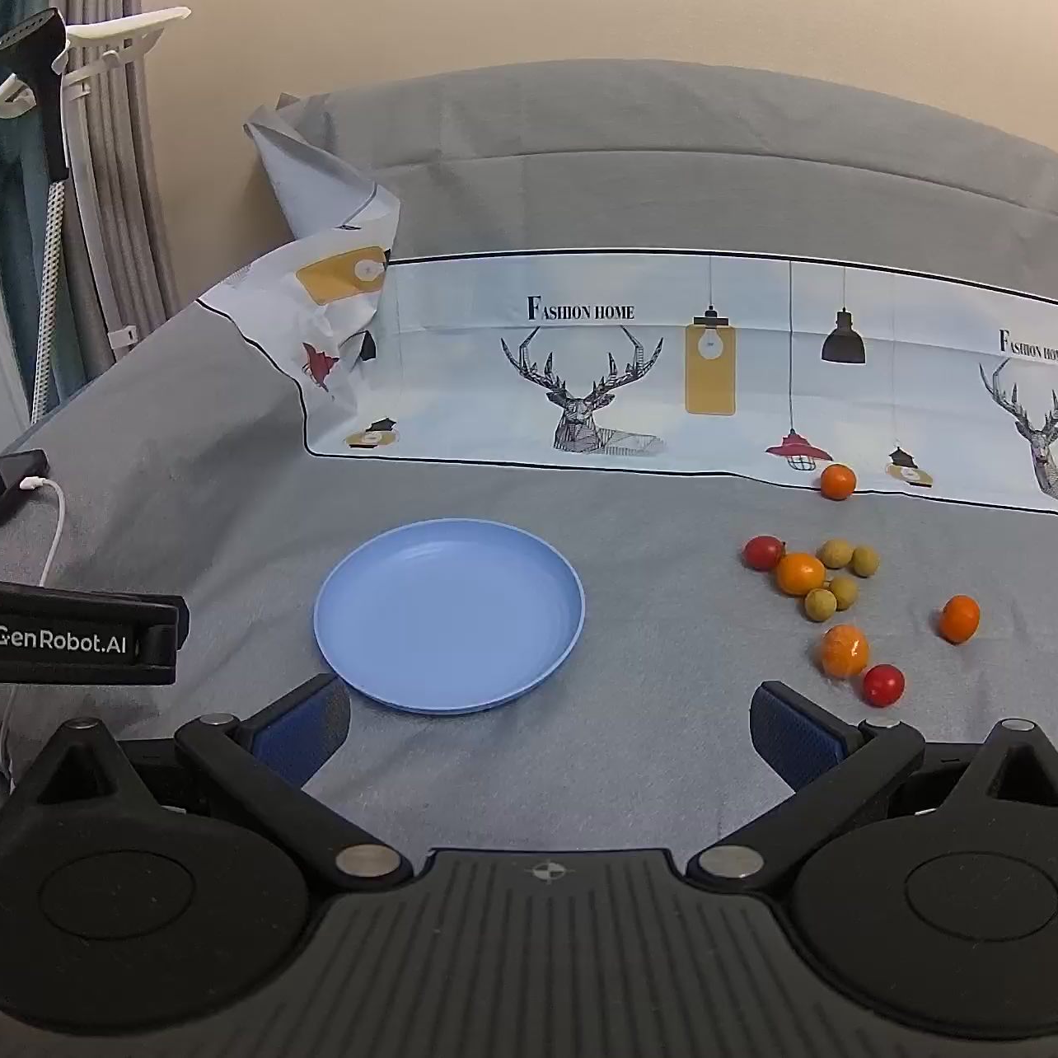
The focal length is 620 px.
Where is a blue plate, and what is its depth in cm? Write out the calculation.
Position in the image: (444, 617)
Edges: (313, 616), (583, 616)
Size in pixels = 583 - 313 = 270 px
Physical size ≈ 19.7 cm
Depth = focal length · physical size / size in pixels = 620 · 19.7 / 270 = 45.2 cm
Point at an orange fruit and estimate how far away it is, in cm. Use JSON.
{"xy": [843, 650], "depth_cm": 39.6}
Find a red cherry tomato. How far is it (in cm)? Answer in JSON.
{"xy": [884, 684], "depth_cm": 37.4}
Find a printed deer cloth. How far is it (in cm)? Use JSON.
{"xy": [770, 367], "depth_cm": 67.8}
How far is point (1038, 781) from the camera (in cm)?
6.3
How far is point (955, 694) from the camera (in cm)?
37.7
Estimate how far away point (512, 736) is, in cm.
37.4
